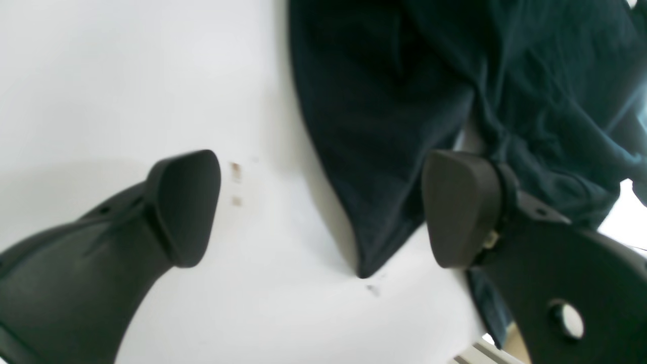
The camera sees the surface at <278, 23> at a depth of 5.7 inches.
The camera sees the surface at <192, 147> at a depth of 5.3 inches.
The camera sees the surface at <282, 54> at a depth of 5.8 inches.
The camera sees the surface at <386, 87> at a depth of 6.9 inches.
